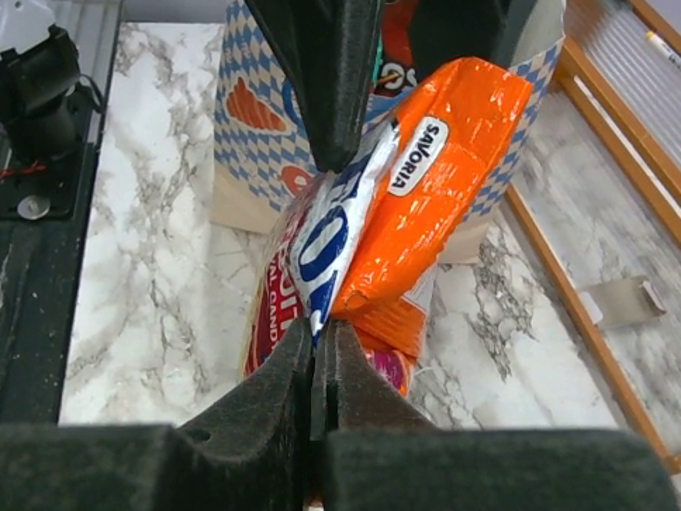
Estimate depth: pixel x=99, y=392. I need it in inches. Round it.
It's roughly 18 in from the lens.
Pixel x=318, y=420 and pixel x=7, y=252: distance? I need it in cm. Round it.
Close to 53 cm.
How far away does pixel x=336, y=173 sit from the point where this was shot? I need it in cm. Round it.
It's about 16 cm away.
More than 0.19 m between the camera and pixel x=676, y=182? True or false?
true
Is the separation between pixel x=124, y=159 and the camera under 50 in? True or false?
true
